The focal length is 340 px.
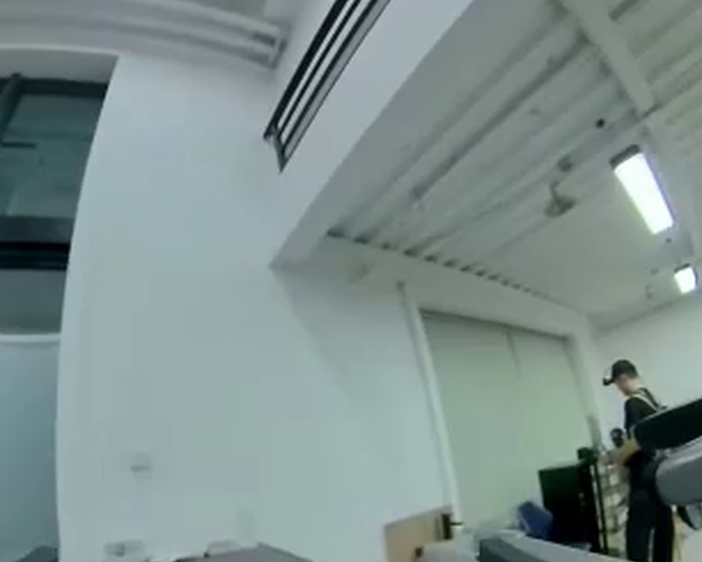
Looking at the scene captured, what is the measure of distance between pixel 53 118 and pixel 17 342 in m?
2.162

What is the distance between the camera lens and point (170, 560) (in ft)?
2.464

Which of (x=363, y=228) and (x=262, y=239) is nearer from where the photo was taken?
(x=262, y=239)

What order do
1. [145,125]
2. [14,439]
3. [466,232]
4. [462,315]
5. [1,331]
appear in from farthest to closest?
1. [462,315]
2. [466,232]
3. [145,125]
4. [1,331]
5. [14,439]

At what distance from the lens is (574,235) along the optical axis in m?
3.206

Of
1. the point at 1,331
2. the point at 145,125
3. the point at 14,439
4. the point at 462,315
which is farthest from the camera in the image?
the point at 462,315

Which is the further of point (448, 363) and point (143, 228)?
point (448, 363)

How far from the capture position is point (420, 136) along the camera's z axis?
1.997m

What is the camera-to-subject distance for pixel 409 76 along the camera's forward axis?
4.440 feet

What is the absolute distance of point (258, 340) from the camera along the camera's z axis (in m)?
1.891

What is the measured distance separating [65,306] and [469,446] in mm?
3054

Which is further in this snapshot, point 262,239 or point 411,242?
point 411,242

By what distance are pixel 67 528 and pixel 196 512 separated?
1.922ft

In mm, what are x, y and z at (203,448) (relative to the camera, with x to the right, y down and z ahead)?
(-685, 773, 1393)

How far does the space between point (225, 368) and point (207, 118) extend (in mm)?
2120

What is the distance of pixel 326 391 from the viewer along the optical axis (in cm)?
199.1

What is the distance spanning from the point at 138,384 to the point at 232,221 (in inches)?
49.06

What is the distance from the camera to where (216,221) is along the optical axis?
2.165 meters

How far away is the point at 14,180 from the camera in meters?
1.867

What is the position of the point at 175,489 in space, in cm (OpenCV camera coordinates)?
(-76.8, 91.3, 121.6)

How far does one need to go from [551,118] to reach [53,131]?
351.3cm

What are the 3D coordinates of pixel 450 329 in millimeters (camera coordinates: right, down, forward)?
(948, 428, 3328)

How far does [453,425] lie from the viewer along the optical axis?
2.706 metres
